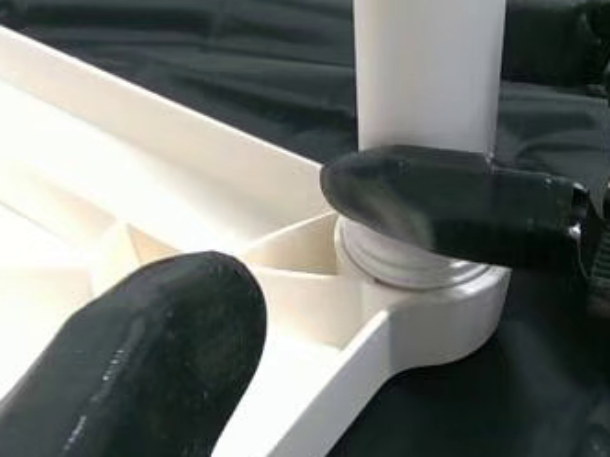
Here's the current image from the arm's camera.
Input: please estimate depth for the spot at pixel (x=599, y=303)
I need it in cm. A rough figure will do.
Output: 15 cm, roughly.
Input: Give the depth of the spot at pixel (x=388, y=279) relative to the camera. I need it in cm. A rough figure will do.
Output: It's about 20 cm away.
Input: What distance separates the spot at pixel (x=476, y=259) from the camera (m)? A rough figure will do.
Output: It's 0.17 m away.
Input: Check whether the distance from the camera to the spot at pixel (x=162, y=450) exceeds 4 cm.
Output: Yep.
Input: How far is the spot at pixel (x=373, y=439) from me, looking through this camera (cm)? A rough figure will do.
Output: Estimated at 19 cm.
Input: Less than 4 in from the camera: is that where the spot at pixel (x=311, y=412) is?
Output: Nope.
